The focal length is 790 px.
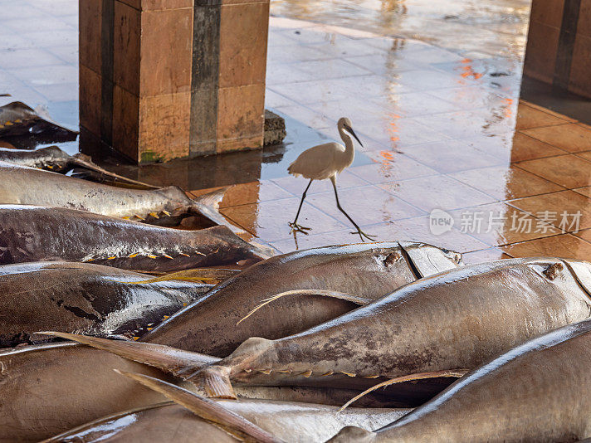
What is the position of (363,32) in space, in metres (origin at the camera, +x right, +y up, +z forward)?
(0.94, 2.62, 10.93)

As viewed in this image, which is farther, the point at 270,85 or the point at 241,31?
the point at 270,85

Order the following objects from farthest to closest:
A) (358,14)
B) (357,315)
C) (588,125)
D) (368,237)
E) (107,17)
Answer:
1. (358,14)
2. (588,125)
3. (107,17)
4. (368,237)
5. (357,315)

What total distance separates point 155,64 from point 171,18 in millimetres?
348

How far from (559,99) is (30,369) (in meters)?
7.72

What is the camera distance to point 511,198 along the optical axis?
227 inches

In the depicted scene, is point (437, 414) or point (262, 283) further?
point (262, 283)

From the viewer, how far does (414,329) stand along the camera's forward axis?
6.52 feet

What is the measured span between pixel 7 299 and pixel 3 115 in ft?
12.9

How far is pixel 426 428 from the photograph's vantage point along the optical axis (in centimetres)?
163

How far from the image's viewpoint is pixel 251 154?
6.35m

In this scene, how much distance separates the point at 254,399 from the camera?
1707mm

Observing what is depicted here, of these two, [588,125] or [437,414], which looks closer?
[437,414]

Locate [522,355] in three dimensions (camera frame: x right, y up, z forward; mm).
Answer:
(528, -312, 1838)

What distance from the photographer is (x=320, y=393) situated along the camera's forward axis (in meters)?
1.89

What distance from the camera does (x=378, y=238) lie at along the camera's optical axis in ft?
16.1

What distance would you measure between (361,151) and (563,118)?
244cm

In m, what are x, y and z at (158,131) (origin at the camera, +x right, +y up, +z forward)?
(-1.05, 0.69, 5.97)

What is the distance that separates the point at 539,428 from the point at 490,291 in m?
0.45

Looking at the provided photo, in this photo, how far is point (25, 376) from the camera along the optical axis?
5.33ft

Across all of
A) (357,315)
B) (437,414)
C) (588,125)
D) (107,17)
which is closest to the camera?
(437,414)

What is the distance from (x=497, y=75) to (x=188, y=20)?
4.77 meters

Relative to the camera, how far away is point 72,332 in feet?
6.68
